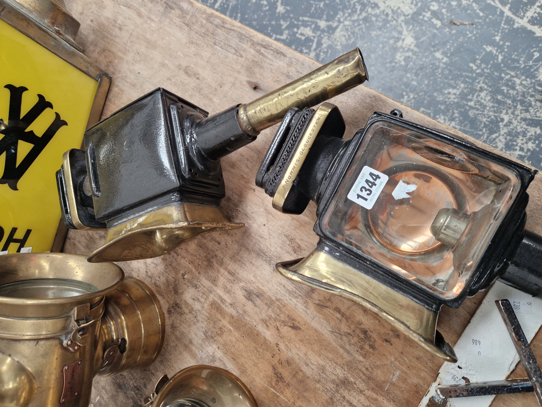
**Guess how far the brass chimney tube is from the lens. Give it in centimeters.**
Approx. 52.5 cm

**closest to cam between the black and brass carriage lantern @ (174, 163) and the surface at (110, 325)?**
The black and brass carriage lantern @ (174, 163)

**Depth reading at the glass lens panel in centimeters?**
Approx. 51.2 cm

**Find the distance between the black painted lantern body @ (397, 214) and the camera. Give it in centimeters.**
Approx. 51.7 cm

